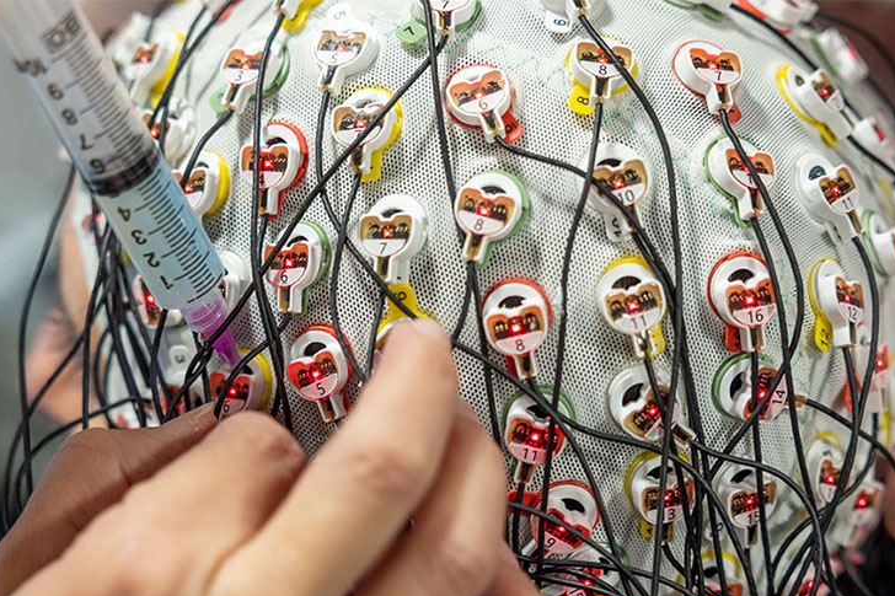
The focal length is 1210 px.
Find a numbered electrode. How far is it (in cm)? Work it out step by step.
Pixel: (743, 299)
Endpoints: (737, 252), (749, 352)
Span in pixels = √((749 - 737)² + (352 - 252)²) = 101 px
Actual span ≈ 2.0 cm
Depth = focal length × actual span / span in pixels = 1210 × 2.0 / 101 = 24.0 cm
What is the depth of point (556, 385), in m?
0.238
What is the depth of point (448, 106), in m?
0.240
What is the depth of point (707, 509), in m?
0.258
